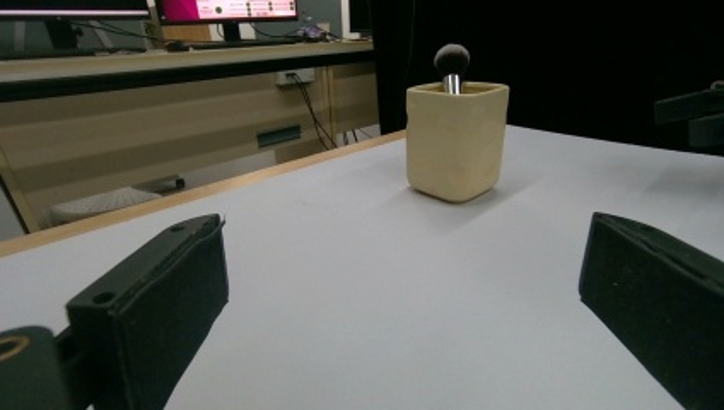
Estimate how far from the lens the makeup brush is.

About 370 millimetres from the camera.

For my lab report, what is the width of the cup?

I'd put it at 95 millimetres.

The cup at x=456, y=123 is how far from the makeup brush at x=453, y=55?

Roughly 84 millimetres.

